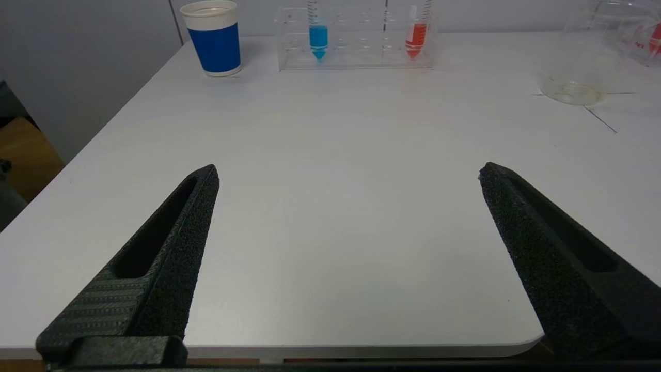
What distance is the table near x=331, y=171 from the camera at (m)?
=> 0.332 metres
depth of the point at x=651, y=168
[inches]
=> 12.7 inches
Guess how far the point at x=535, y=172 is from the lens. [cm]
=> 32.2 centimetres
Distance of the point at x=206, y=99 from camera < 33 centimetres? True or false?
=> False
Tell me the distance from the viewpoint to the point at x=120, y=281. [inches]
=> 2.8 inches
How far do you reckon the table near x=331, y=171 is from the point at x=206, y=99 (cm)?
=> 23.0 centimetres
